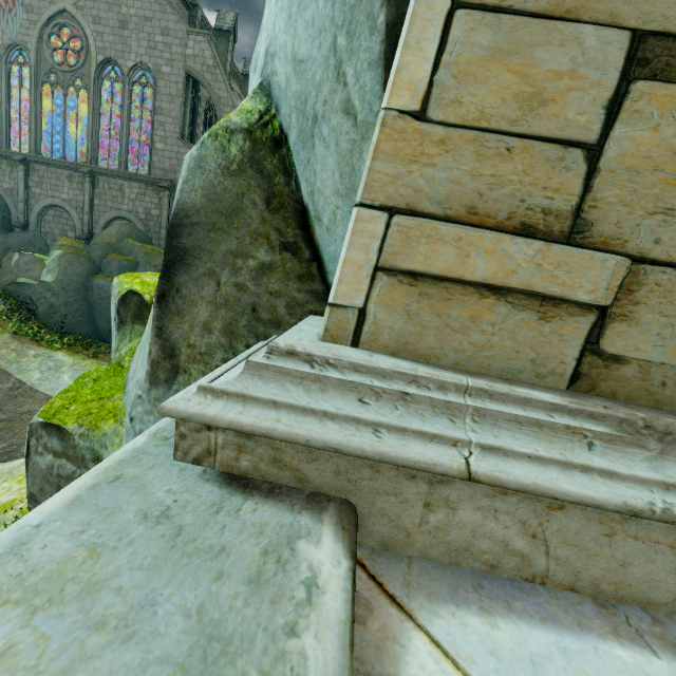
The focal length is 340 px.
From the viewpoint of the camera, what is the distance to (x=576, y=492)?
2.82 feet

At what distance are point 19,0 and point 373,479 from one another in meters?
37.4

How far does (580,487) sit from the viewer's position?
872 mm

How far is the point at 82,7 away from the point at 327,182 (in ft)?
109

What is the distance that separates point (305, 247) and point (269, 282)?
298mm

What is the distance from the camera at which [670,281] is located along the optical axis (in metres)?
1.10

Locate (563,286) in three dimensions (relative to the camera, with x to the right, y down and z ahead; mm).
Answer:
(753, -171, 1128)

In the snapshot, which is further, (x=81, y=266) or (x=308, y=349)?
(x=81, y=266)

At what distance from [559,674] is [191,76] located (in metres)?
29.9

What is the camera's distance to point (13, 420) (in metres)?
13.2

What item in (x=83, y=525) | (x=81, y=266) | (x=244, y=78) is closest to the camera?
(x=83, y=525)

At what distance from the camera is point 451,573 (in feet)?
3.08

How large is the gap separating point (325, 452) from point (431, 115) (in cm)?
111

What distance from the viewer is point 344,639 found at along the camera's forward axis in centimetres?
60

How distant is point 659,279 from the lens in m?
1.11

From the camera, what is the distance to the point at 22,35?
74.0ft

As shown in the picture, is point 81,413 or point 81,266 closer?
point 81,413

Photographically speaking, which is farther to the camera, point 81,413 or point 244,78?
point 244,78

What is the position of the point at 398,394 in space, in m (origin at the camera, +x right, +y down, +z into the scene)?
(0.18, 0.17, 1.02)

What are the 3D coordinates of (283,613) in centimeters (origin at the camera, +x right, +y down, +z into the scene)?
(-10, 50, 61)

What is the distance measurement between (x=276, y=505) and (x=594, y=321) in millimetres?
1158

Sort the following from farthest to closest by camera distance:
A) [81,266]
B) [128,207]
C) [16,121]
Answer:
[16,121] → [128,207] → [81,266]

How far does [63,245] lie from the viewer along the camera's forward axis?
69.3 ft
